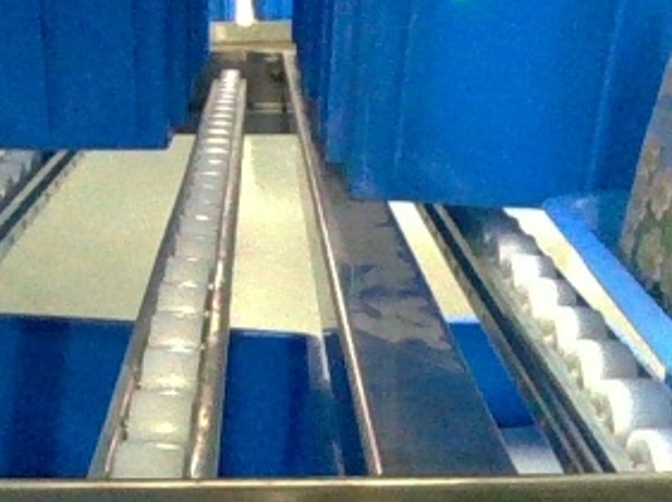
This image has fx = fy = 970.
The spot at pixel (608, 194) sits 50.1cm from the camera.
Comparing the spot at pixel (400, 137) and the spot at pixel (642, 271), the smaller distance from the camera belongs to the spot at pixel (642, 271).
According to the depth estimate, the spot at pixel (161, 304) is 44.2cm from the camera.
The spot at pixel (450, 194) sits 50.5cm from the camera.
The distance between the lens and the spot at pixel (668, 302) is 39.0cm.
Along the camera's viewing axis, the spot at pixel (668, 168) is 40.9cm out.
